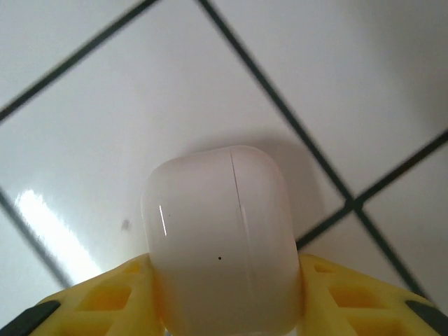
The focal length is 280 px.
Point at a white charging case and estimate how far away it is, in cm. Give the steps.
Pixel: (215, 206)
Opposite edges: (151, 258), (292, 234)
Span in the image = sqrt((292 - 151)^2 + (258 - 234)^2) = 143 px
Actual span ≈ 4.0 cm
Distance = focal length * actual span / span in the image = 280 * 4.0 / 143 = 7.8 cm
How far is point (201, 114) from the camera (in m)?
0.10
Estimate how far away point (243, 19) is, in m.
0.10
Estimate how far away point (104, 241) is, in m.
0.10
